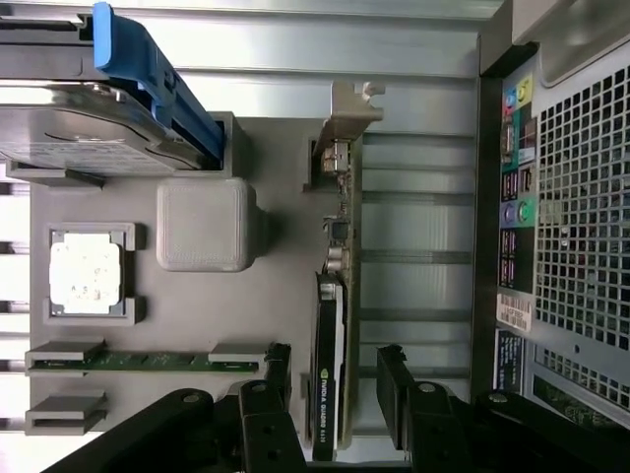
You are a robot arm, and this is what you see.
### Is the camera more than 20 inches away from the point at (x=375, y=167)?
Nope.

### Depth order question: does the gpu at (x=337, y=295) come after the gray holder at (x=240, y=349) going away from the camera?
Nope.

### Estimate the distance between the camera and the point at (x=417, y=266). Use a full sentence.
Measured from the camera, the point at (x=417, y=266) is 10.4 inches away.

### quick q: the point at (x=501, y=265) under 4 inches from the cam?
Nope.

